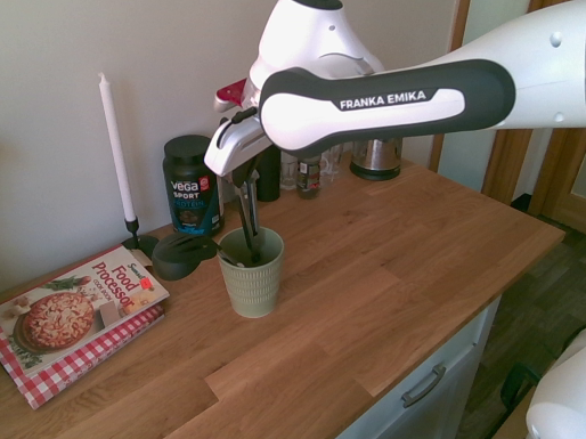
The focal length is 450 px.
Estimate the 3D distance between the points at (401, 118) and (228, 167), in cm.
29.0
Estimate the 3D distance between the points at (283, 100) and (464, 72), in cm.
17.9
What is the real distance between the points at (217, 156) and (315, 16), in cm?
23.0
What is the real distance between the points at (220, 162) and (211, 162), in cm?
1.8
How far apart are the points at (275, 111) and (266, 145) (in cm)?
22.2
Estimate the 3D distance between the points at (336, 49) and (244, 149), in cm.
19.8
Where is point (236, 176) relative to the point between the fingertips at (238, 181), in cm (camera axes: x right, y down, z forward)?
-0.2, -1.0, -2.2
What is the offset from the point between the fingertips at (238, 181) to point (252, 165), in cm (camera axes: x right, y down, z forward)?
2.5, -2.7, -4.0
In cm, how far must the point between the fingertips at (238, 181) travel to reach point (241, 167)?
5.6
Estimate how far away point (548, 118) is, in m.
0.398
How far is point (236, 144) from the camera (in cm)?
61.4
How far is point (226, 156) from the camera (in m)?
0.621
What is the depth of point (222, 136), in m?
0.600
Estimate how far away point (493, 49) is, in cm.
38.8
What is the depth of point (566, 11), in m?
0.375
